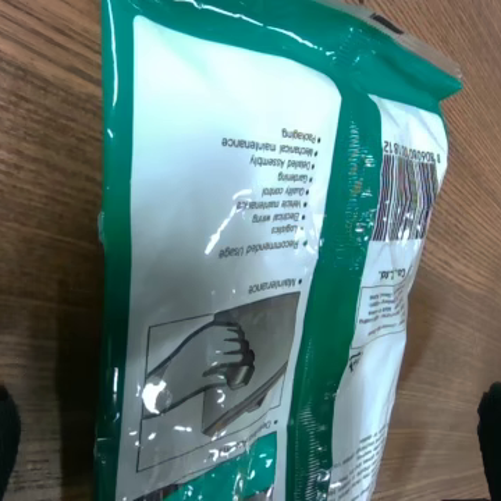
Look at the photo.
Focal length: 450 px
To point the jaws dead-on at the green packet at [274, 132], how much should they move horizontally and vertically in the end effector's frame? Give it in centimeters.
Right 0.7 centimeters and up 5.0 centimeters.
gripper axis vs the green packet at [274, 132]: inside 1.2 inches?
No.
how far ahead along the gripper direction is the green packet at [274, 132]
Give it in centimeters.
4.1 centimeters.
